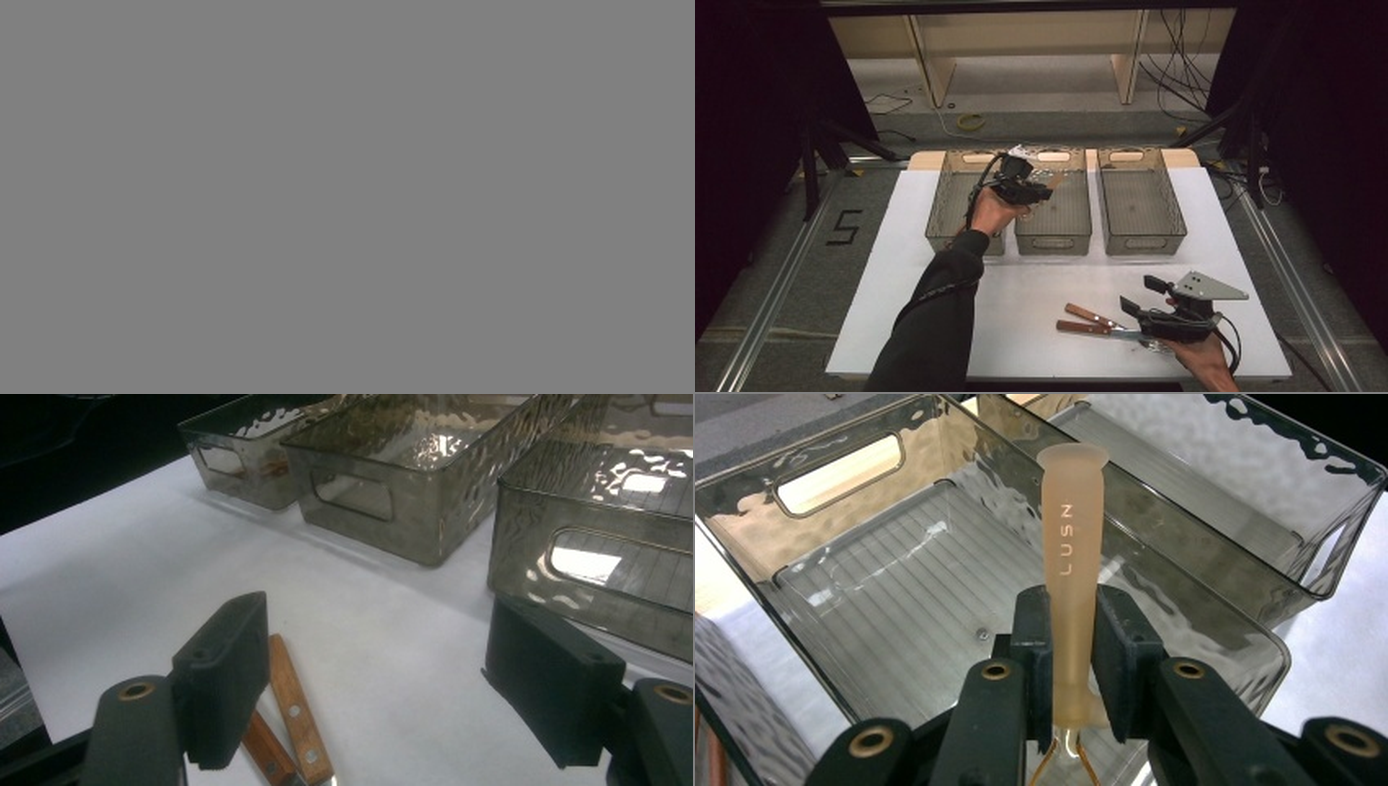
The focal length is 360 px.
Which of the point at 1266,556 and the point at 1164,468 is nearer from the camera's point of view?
the point at 1266,556

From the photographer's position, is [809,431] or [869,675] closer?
[869,675]

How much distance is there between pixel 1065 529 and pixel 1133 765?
17.1cm

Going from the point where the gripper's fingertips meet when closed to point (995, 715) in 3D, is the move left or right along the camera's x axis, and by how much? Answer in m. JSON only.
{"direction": "left", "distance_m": 0.017}

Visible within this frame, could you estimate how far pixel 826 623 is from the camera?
22.1cm

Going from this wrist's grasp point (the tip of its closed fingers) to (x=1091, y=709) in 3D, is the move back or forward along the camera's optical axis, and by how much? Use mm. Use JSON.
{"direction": "back", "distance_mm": 25}

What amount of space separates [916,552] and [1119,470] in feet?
0.49

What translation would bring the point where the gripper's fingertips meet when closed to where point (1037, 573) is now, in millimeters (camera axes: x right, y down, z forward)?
(-13, -20, 146)

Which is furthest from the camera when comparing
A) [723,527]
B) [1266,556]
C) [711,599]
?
[1266,556]

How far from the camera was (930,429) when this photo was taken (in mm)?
254

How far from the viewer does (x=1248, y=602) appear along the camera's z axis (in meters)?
0.20

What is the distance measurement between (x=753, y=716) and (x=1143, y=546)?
19.9 cm

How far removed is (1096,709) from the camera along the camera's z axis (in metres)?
0.09

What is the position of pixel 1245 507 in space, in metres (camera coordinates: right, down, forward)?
(0.186, -0.076, 0.323)

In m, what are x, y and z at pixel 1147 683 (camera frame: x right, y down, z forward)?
(0.022, 0.020, 0.075)

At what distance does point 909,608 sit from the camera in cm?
23.3

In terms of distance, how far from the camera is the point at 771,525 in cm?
21.3

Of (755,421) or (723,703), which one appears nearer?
(723,703)

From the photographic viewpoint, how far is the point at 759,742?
0.14 metres

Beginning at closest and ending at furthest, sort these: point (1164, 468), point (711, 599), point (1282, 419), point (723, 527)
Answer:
point (723, 527)
point (711, 599)
point (1282, 419)
point (1164, 468)

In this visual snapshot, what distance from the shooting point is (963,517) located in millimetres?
278

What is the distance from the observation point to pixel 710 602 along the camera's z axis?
0.22m

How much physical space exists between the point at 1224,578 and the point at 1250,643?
1.85 inches

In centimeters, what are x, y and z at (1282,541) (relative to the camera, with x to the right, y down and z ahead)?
(20.9, -4.2, 30.6)

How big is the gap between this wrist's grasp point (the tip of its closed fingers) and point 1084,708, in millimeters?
34

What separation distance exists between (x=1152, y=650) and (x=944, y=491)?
0.26m
